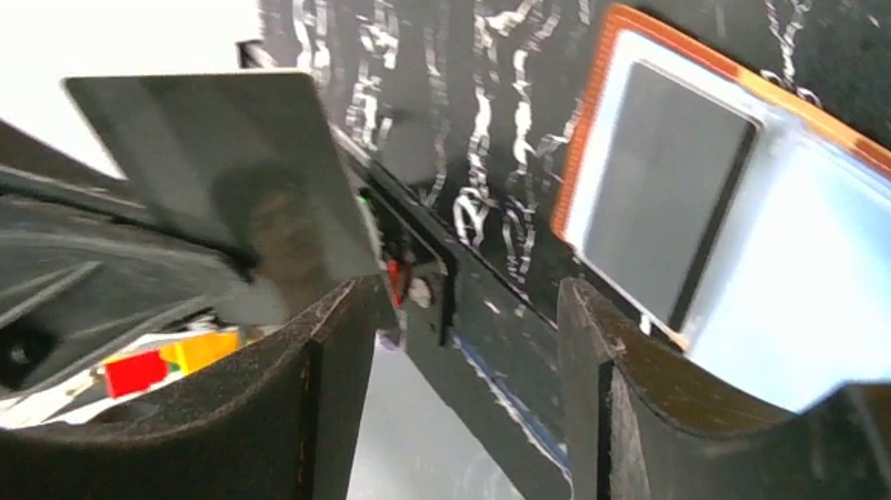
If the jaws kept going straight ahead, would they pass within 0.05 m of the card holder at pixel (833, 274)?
no
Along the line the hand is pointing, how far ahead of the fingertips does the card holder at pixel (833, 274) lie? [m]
0.020 m
